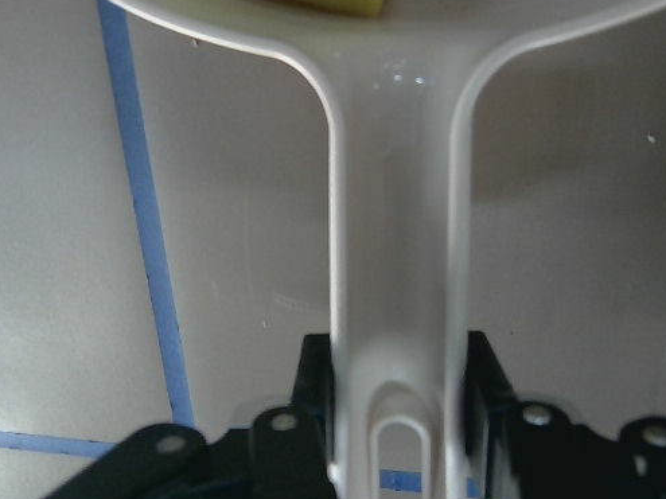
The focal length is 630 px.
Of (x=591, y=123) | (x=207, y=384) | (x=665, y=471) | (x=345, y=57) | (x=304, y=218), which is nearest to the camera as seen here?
(x=665, y=471)

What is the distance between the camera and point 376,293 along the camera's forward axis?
0.506ft

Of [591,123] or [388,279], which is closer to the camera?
[388,279]

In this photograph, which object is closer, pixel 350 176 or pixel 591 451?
pixel 591 451

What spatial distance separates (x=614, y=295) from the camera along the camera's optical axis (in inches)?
8.41

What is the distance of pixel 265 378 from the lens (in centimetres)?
25.4

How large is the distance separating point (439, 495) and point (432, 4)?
12.7 centimetres

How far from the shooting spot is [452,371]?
0.15 meters

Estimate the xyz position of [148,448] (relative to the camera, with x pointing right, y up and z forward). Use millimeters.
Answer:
(-29, -32, 102)

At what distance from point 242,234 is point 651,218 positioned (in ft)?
0.46

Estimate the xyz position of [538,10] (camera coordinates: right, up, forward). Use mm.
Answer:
(52, 61, 155)

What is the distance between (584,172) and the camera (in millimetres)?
200

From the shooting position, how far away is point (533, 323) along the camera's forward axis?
22.3cm

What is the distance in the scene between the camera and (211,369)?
258 mm

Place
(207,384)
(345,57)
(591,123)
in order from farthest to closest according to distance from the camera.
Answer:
1. (207,384)
2. (591,123)
3. (345,57)

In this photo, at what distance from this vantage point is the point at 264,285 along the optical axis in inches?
9.38

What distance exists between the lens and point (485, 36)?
0.472 feet

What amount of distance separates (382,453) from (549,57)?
0.16m

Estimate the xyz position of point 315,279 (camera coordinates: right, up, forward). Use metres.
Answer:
(-0.006, -0.011, 0.233)

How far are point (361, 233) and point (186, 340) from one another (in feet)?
0.42

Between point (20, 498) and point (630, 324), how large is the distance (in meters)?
0.28

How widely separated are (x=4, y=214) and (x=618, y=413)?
245 mm

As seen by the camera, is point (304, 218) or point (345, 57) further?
point (304, 218)
